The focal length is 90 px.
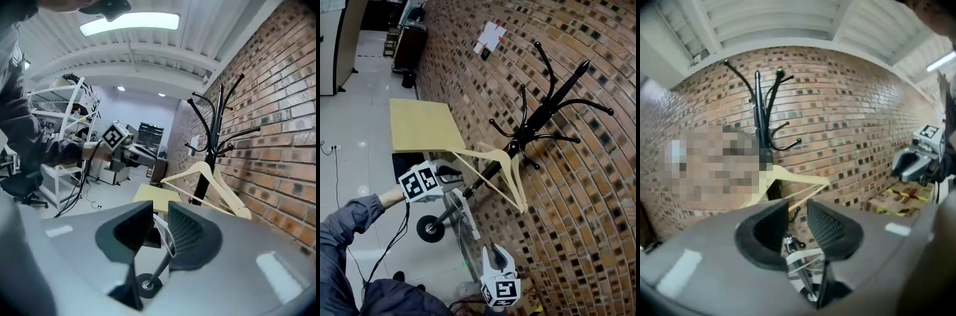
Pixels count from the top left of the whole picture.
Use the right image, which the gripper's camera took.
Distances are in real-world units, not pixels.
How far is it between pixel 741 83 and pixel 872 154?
1212mm

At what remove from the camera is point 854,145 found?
650 mm

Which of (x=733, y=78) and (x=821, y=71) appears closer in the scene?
(x=733, y=78)

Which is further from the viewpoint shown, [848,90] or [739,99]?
[848,90]

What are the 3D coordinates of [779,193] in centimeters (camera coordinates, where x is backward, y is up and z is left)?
(-33.6, -13.4, 6.8)

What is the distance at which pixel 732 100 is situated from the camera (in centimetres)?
52.1

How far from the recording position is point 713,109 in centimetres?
49.9

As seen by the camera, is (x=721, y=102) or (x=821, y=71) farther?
(x=821, y=71)

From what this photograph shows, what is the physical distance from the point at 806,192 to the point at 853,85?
1.021 metres

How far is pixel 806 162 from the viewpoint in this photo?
23.52 inches

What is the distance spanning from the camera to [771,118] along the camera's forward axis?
0.563 meters

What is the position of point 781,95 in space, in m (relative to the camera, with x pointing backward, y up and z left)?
(-0.571, 0.438, 0.117)

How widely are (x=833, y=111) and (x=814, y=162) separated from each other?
16.01 inches

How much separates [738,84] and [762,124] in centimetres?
59.2

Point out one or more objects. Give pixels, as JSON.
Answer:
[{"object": "hanger", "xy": [796, 182]}, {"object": "taped cardboard box", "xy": [900, 197]}]

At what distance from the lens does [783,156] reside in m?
0.576

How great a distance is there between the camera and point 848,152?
0.642 metres

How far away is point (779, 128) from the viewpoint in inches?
16.55
